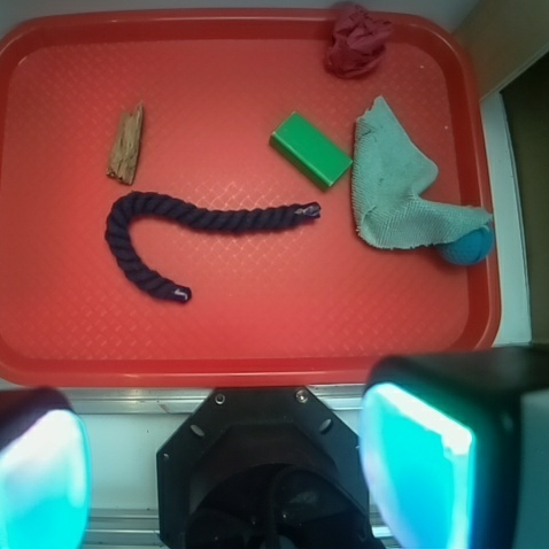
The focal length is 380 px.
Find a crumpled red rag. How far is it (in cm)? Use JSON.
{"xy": [356, 41], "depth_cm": 27.6}
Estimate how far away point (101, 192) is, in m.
0.293
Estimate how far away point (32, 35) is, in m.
0.298
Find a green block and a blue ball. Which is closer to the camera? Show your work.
Green block: pixel (310, 148), depth ~ 28.6 cm
Blue ball: pixel (468, 246), depth ~ 25.8 cm
Compare the depths: 25.8 < 28.6
Answer: blue ball
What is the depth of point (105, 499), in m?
0.272
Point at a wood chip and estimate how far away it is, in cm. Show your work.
Pixel: (128, 144)
Edges: (119, 182), (132, 110)
Size in the image = sqrt((132 - 119)**2 + (182 - 110)**2) = 73 px
Physical size ~ 5.8 cm
Distance from the camera = focal length * physical size / size in the image = 380 * 5.8 / 73 = 30.2 cm
